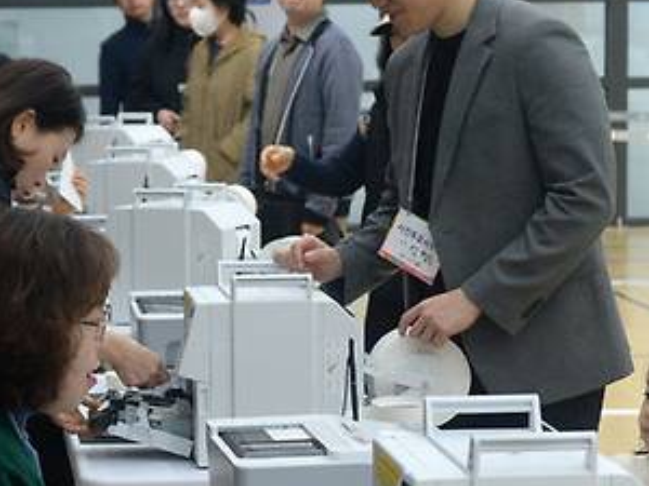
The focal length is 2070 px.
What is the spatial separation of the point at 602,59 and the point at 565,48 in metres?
9.56

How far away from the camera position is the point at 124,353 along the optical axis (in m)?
3.46

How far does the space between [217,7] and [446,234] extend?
3.89 m

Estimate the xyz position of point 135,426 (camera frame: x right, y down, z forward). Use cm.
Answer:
(-30, 29, 328)

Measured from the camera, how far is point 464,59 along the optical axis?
3271mm

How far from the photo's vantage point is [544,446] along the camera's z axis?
1.94 metres

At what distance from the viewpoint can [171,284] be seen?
4.53 m

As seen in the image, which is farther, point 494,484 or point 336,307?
point 336,307

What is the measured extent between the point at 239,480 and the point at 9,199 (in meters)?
1.39

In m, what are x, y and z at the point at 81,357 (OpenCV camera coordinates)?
(-0.24, 0.12, 2.09)

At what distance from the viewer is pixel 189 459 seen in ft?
10.7

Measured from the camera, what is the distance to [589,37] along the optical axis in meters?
12.7

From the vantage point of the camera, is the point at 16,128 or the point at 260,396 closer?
the point at 260,396

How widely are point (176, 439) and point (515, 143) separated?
0.71 meters

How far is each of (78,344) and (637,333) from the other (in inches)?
270

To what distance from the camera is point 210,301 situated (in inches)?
125

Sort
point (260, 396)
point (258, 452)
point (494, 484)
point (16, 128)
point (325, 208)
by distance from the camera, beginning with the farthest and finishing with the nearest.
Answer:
point (325, 208), point (16, 128), point (260, 396), point (258, 452), point (494, 484)

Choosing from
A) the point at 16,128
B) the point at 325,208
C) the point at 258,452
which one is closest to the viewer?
the point at 258,452

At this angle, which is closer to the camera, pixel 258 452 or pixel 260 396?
pixel 258 452

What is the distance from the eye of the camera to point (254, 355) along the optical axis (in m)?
3.16

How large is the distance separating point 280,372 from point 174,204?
4.71 ft

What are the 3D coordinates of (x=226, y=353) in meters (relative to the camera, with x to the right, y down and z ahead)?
(-0.15, 0.17, 3.16)

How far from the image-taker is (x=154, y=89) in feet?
27.4
